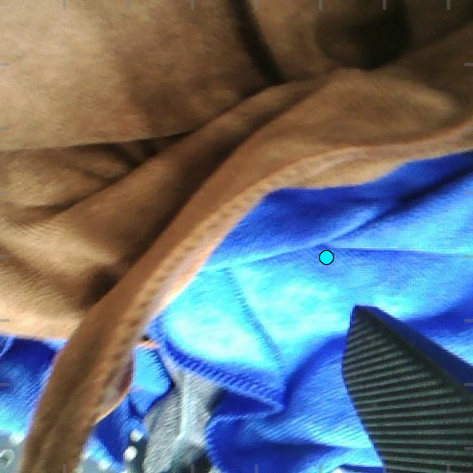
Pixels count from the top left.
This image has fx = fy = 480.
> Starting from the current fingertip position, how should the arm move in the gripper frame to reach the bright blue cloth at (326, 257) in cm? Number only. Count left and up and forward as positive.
(-5.0, 0.6, 3.4)
